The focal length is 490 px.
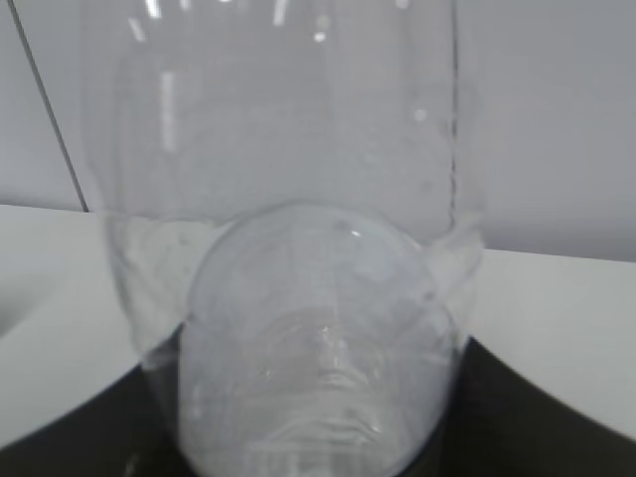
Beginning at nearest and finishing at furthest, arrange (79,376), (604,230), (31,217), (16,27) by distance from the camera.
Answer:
(79,376), (604,230), (16,27), (31,217)

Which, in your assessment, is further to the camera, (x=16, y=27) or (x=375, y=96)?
(x=16, y=27)

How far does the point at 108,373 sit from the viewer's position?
33.4 centimetres

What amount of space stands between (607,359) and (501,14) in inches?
9.16

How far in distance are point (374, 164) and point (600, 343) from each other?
199 mm

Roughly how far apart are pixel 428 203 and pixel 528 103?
4.07 inches

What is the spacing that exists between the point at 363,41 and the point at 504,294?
0.688 feet

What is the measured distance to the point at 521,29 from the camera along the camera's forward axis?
1.111ft

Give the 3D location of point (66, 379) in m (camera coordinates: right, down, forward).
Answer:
(-0.173, 0.108, 0.334)

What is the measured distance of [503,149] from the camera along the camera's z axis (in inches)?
15.00

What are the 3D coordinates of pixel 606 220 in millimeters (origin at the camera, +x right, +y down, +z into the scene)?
(226, 0, 388)

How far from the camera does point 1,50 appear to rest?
0.485m

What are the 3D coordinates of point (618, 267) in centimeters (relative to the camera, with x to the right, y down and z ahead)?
(22.0, 3.5, 36.2)

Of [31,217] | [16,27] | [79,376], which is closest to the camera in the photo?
[79,376]

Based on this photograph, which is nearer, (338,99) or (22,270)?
(338,99)

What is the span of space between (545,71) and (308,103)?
0.173m

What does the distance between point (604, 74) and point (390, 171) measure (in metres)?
0.162

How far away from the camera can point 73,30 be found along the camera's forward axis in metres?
0.437

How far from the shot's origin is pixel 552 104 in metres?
0.357

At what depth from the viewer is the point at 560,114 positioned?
0.359m

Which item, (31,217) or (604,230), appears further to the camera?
(31,217)

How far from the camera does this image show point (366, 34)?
13.93 inches

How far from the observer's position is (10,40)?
0.473 m
